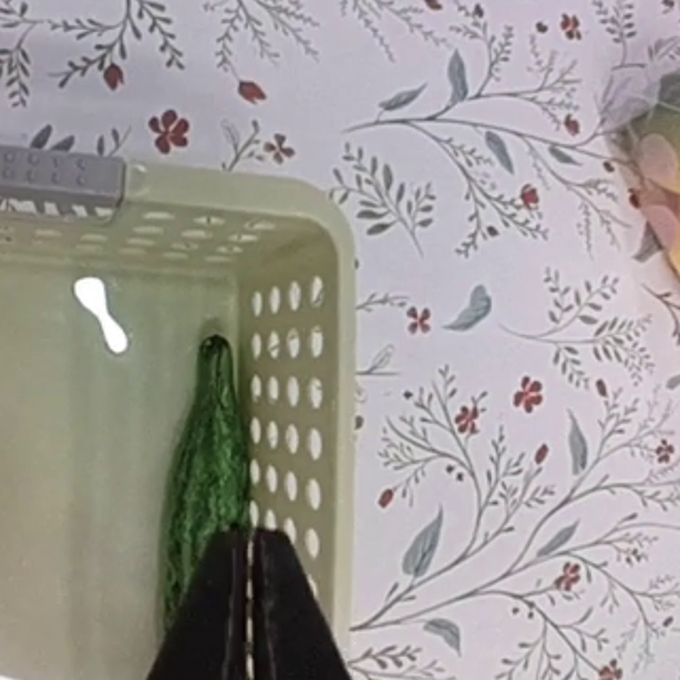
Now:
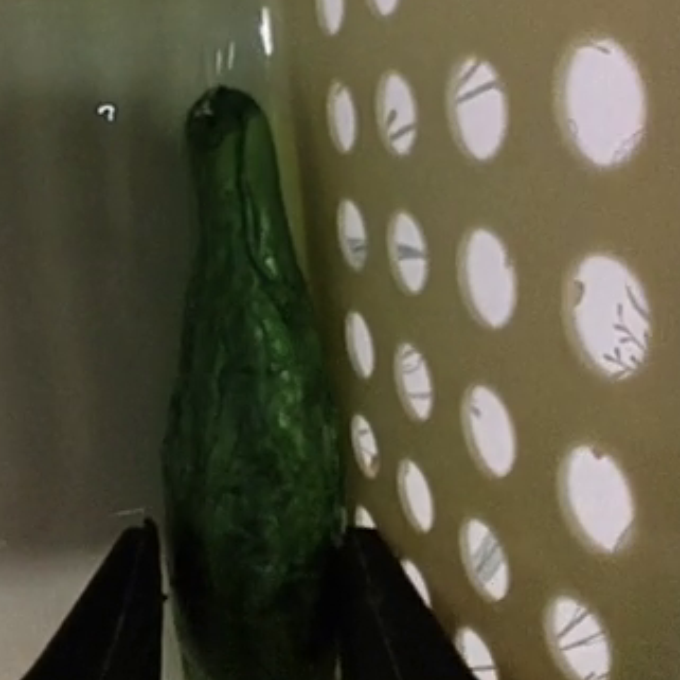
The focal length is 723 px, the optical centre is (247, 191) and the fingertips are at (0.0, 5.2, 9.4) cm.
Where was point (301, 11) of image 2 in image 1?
[246, 304]
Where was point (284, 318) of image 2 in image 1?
[228, 421]
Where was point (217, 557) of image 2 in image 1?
[189, 510]
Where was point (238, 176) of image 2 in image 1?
[217, 369]
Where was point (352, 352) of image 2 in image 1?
[252, 433]
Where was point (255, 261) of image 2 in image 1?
[219, 400]
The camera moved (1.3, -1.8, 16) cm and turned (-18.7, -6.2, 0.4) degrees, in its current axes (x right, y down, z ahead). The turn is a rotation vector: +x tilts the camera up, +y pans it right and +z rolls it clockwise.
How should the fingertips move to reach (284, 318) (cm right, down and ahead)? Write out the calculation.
Same point in image 1: (228, 421)
Lens distortion: too large to triangulate
Depth by eye ≈ 8.6 cm
Right of the camera = (x - centre x) × depth / focal length = (284 - 247) × 8.6 / 723 = 0.4 cm
Down from the camera = (y - centre y) × depth / focal length = (318 - 191) × 8.6 / 723 = 1.5 cm
Offset = (right, down, depth) - fingertips = (0.4, 1.5, 8.6) - (0.0, 5.2, 9.4) = (0.4, -3.7, -0.8) cm
Between the fingers? no
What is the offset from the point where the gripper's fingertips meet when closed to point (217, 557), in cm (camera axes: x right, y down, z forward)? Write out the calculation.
Same point in image 1: (189, 510)
Lens distortion: significant, but it mostly cancels in the depth
With the camera's turn undone = (189, 510) rotated by (18.7, 6.2, -0.4) degrees = (271, 255)
Shift in y = 255 - 557 = -302 px
Pixels from centre = 255 - 191 = 64 px
Depth = (focal length × move down - pixels from centre × move ahead) / shift = (723 × (-1.8) - 64 × 16) / (-302) = (-1301.4 - 1024) / (-302) = -2325.4 / (-302) = 7.7 cm
Right of the camera ≈ -0.3 cm
Down from the camera ≈ 4.3 cm
Offset = (right, down, depth) - fingertips = (-0.3, 4.3, 7.7) - (0.0, 5.2, 9.4) = (-0.3, -0.9, -1.7) cm
Between the fingers? maybe
